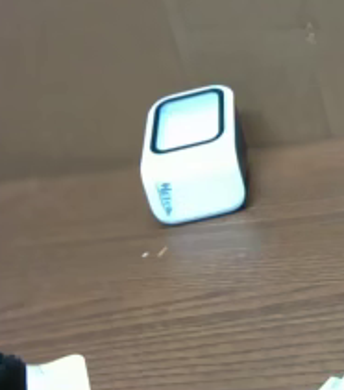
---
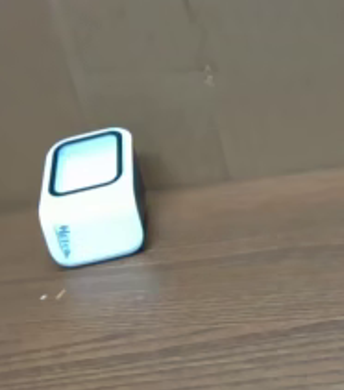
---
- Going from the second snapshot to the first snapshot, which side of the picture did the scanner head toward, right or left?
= right
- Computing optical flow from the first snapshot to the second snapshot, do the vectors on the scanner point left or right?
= left
